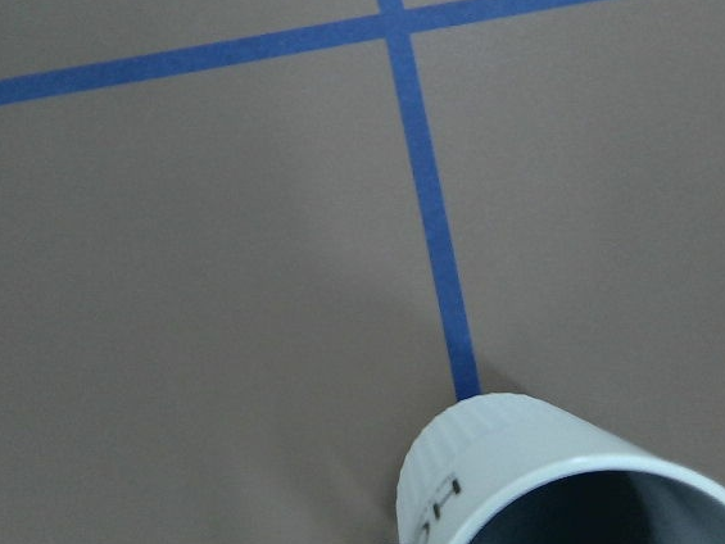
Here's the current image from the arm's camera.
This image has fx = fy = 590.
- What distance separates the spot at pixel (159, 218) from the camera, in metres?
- Roughly 0.229m from the viewpoint.
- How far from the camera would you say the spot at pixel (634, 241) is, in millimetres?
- Its depth is about 235mm.
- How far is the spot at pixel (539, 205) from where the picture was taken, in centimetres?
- About 23.4cm.
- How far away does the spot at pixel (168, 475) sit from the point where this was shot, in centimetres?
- Somewhere near 22.7cm.
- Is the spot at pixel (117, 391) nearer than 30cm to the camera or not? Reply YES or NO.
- YES.
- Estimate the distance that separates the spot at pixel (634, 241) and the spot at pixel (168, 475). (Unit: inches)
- 8.0in or so.
